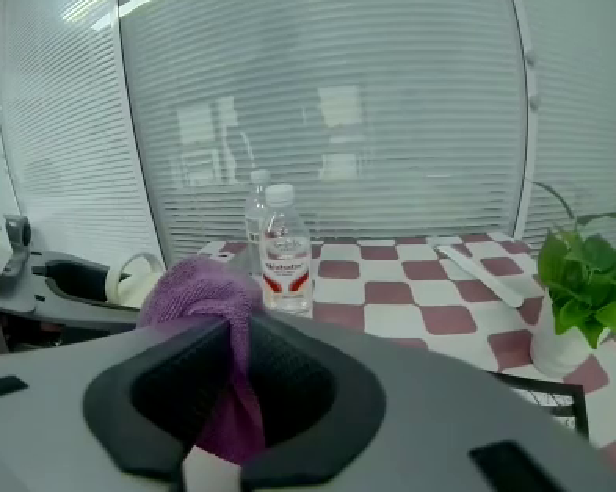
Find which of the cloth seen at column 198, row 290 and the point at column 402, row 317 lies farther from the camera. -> point at column 402, row 317
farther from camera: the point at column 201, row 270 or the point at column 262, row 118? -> point at column 262, row 118
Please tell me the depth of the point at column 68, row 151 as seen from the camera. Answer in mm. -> 549
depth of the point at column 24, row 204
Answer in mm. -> 683
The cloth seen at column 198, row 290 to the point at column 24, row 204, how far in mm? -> 1550
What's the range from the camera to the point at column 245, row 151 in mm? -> 561
